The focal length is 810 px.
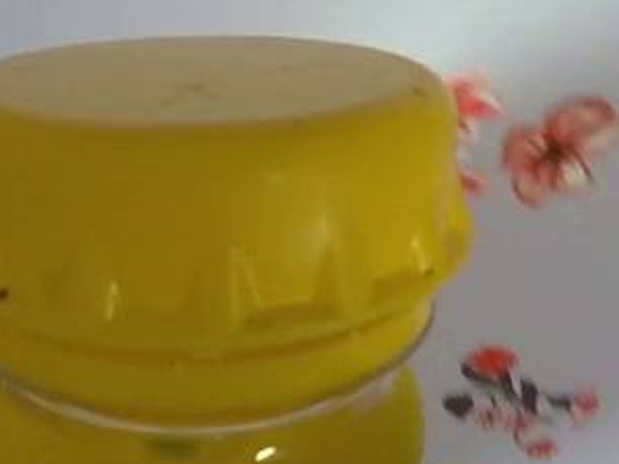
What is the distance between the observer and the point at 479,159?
1.511 feet

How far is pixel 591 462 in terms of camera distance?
24.38 inches

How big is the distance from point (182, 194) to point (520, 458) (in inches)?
23.63

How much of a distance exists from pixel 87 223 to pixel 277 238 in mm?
13

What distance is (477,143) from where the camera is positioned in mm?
454

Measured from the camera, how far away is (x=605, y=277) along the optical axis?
1.697 ft

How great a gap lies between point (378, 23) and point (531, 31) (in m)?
0.077

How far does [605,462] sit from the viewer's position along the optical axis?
620 mm

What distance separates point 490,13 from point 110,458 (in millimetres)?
386

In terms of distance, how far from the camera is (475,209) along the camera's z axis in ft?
1.573

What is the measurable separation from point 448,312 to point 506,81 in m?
0.157

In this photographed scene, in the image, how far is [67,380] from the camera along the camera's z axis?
60mm

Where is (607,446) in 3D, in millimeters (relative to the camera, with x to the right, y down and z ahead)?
(207, 150, 610)

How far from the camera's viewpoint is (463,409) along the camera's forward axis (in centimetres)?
57.7

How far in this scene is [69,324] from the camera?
0.057 m

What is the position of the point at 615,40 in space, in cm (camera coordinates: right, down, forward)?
(15.2, -9.7, 42.6)

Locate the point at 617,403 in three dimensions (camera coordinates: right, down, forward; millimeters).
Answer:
(205, 115, 585)
